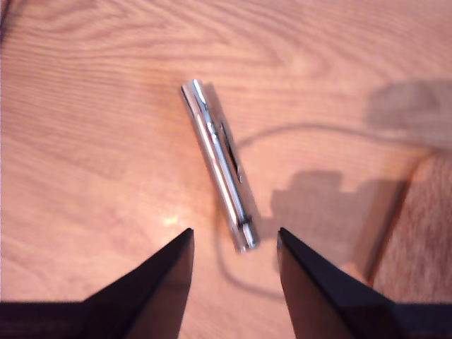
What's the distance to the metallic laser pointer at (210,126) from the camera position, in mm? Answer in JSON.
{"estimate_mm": 202}
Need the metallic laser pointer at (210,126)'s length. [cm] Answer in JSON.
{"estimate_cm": 11.3}
